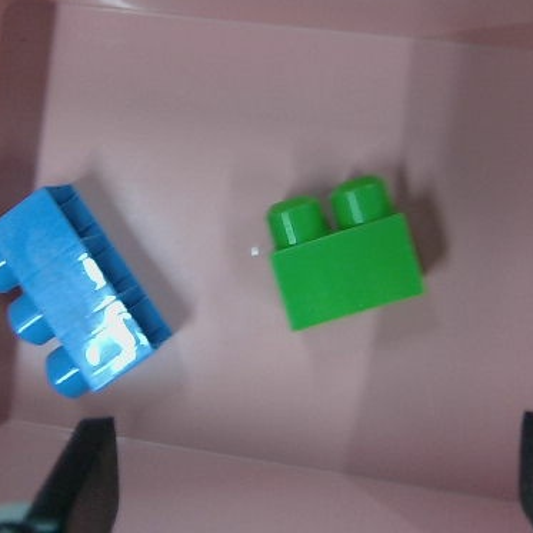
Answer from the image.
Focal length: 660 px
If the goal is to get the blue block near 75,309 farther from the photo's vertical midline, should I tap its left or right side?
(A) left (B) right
(B)
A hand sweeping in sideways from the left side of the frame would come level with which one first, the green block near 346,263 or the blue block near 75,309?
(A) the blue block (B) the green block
(A)
